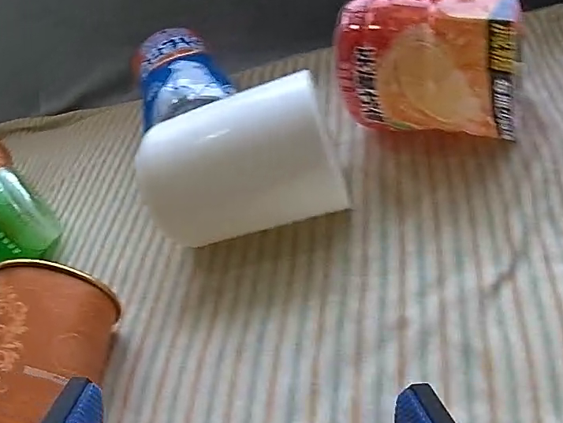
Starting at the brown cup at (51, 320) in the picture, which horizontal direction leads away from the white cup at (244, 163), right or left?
Left.

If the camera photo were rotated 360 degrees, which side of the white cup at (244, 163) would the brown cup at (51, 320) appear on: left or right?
Left.

